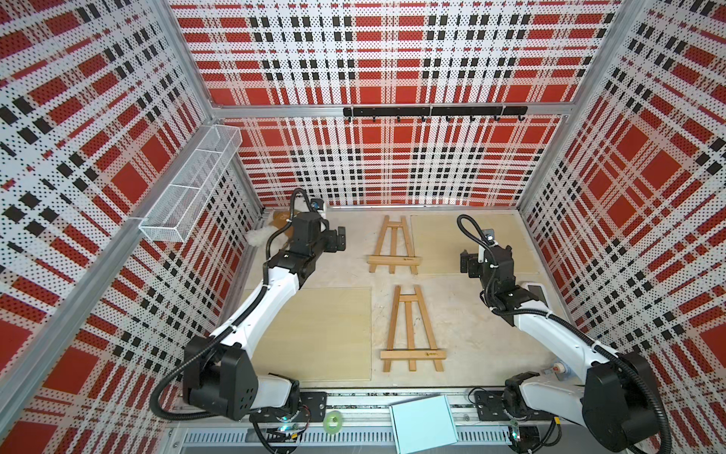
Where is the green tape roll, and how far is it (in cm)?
(336, 414), 74.1 cm
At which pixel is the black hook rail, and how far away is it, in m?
(447, 111), 0.901 m
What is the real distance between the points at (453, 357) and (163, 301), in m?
0.820
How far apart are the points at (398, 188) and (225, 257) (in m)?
0.745
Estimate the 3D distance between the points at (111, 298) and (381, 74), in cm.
88.4
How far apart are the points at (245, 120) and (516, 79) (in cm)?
89.5
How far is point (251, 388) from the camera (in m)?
0.447
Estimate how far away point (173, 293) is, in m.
0.759
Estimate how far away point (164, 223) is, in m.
0.682
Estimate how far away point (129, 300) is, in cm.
62.6
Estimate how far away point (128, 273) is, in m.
0.627
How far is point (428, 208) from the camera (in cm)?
131.0
